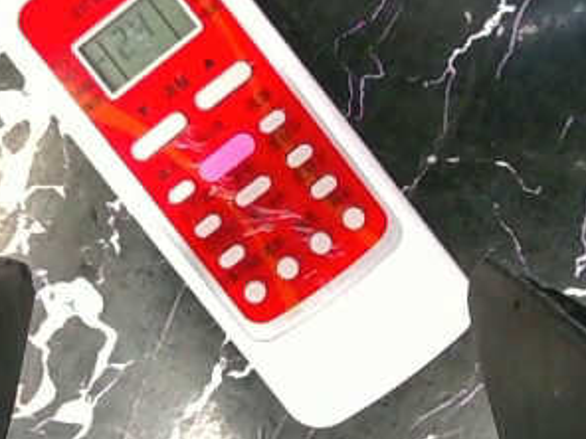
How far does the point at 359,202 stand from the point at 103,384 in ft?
0.28

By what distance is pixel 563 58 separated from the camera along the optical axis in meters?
0.19

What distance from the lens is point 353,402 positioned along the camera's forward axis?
190 mm

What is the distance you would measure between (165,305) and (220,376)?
0.078 ft

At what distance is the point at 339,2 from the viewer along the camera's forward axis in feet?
0.63

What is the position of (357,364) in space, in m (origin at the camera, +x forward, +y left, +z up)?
(0.188, -0.015, -0.035)

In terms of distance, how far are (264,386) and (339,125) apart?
0.07 m

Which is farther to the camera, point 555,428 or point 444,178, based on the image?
point 444,178

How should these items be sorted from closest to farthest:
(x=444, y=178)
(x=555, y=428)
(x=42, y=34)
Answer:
(x=555, y=428) < (x=42, y=34) < (x=444, y=178)

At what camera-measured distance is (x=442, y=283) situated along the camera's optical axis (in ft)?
0.61

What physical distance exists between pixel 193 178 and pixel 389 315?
0.06 meters

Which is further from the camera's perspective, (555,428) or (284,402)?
(284,402)

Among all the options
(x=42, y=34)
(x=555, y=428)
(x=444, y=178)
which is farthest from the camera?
(x=444, y=178)

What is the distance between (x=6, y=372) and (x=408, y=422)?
0.11 metres

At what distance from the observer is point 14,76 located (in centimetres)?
19.4

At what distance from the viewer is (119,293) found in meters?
0.20

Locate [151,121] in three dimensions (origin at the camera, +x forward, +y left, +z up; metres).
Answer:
(0.179, 0.033, 0.023)

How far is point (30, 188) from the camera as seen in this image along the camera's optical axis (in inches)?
7.79

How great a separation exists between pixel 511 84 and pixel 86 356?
0.13m

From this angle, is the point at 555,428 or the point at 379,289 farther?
the point at 379,289

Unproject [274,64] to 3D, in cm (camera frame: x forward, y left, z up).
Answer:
(17.8, 0.4, 3.6)

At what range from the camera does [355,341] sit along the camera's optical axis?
0.19 m

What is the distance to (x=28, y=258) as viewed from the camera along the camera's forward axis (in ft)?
0.66
